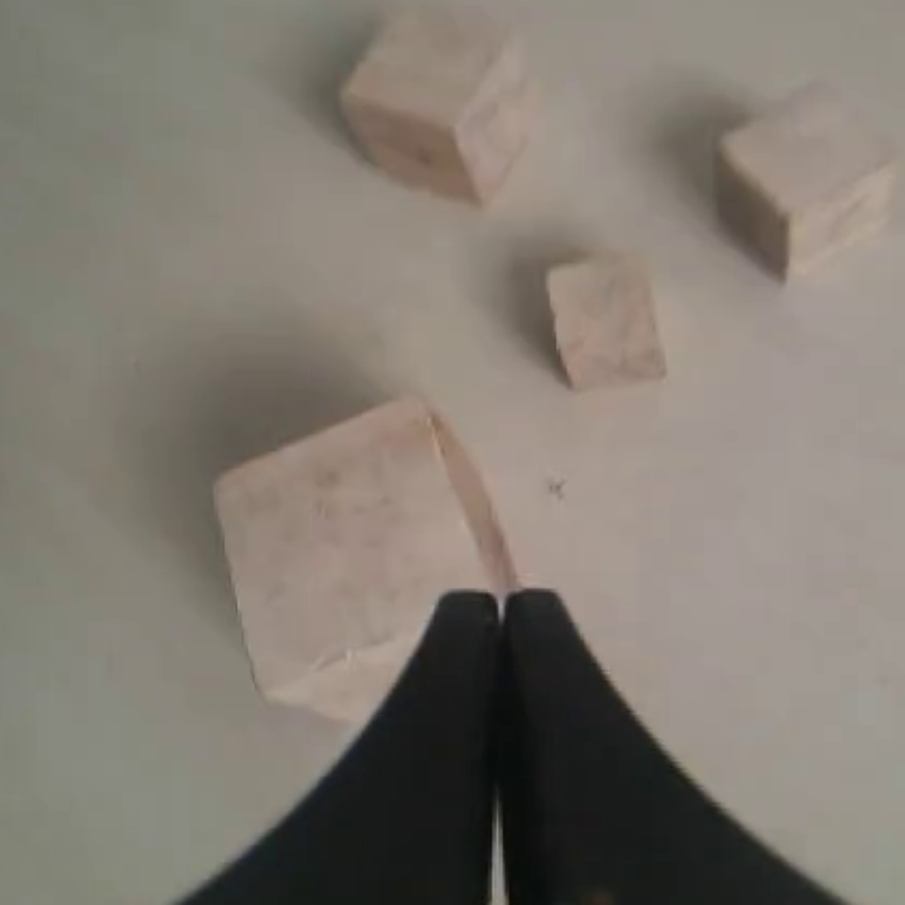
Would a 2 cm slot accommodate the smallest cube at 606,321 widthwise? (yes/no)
no

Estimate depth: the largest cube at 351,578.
32.7 cm

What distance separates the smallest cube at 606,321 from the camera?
40.2 cm

